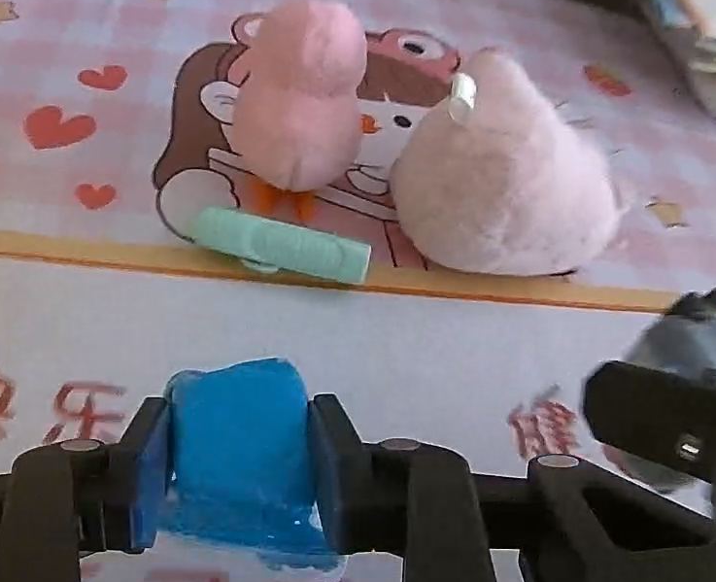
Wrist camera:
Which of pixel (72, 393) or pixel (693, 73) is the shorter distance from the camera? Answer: Pixel (72, 393) is closest.
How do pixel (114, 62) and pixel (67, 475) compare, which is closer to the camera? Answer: Pixel (67, 475) is nearer the lens.
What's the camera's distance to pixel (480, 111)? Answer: 25.8 cm from the camera.
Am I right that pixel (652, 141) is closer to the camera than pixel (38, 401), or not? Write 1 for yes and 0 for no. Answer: 0
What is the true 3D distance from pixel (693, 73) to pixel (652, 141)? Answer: Just about 10.3 cm.
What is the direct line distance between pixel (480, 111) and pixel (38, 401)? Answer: roughly 18.4 cm
